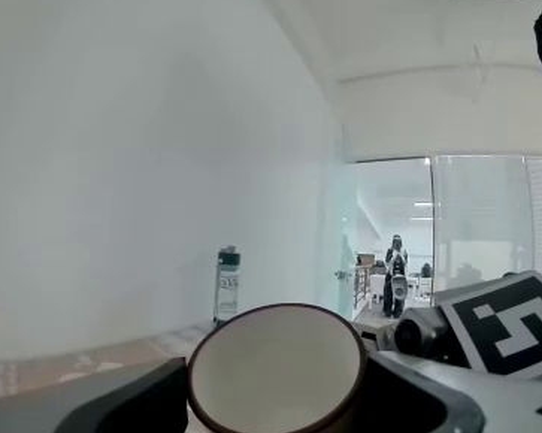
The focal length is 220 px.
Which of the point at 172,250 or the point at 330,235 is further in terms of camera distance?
the point at 330,235

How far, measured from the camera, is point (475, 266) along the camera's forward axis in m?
2.043

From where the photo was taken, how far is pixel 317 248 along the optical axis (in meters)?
1.554

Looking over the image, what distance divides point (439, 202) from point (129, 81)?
9.622 feet

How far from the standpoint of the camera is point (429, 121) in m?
2.225

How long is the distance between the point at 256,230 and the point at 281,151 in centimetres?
46.6

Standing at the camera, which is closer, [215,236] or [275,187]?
[215,236]

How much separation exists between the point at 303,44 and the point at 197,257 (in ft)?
7.380

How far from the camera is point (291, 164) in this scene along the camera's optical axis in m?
1.251

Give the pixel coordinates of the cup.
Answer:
[279,382]

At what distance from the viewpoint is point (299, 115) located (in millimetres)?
1374

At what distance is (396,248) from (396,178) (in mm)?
1011

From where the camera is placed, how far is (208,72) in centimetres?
72.9

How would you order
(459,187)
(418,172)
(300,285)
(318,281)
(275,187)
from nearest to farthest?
(275,187) → (300,285) → (318,281) → (459,187) → (418,172)

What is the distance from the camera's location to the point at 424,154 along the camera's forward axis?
7.433ft

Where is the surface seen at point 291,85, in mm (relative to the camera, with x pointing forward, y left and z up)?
(1301, -123, 809)

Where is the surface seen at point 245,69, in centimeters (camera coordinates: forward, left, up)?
(90.9, 11.4, 64.8)

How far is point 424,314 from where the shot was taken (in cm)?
9.2
